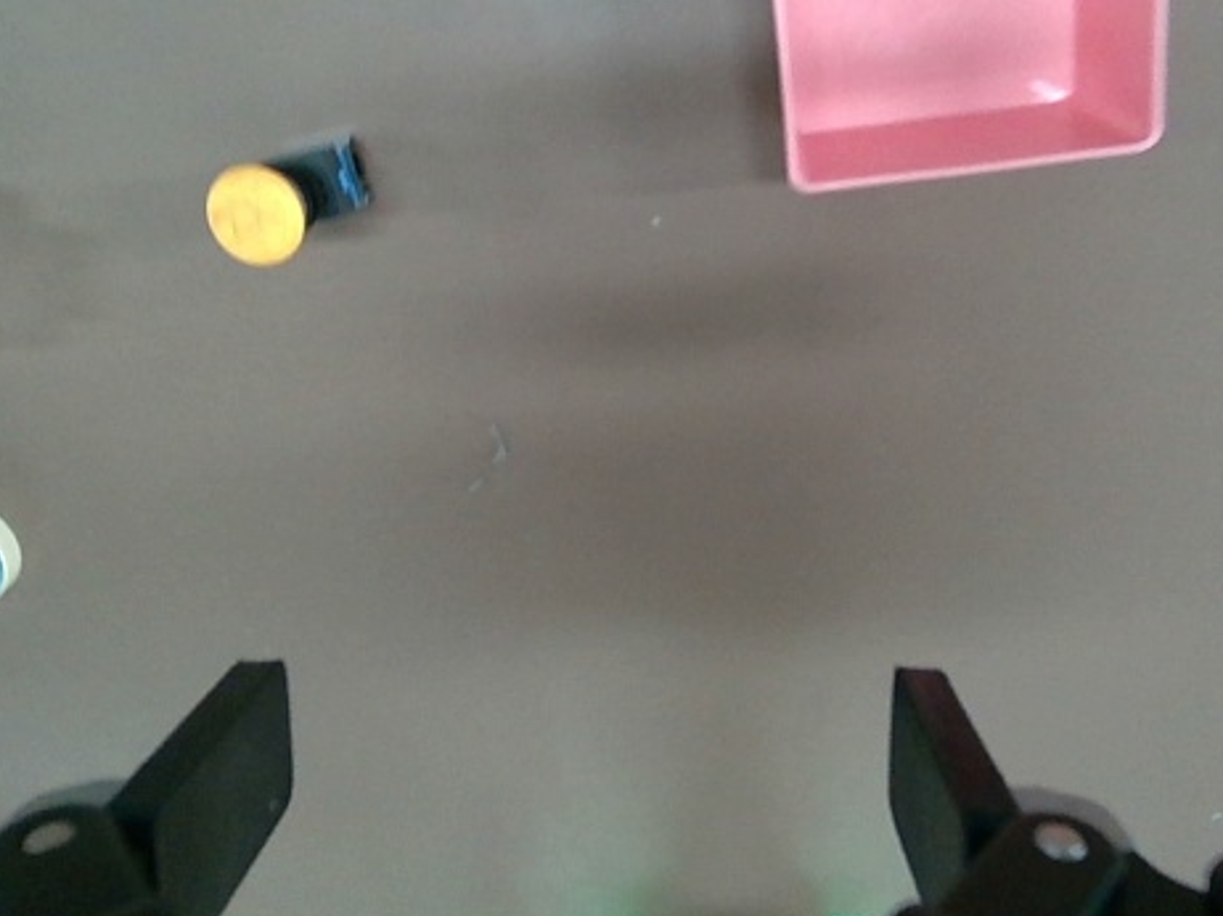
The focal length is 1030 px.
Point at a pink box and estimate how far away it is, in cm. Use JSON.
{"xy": [970, 19], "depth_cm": 44.4}
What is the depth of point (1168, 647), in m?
0.568
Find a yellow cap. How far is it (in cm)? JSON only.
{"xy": [258, 213], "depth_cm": 39.3}
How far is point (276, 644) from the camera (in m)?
0.563
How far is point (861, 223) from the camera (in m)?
0.479
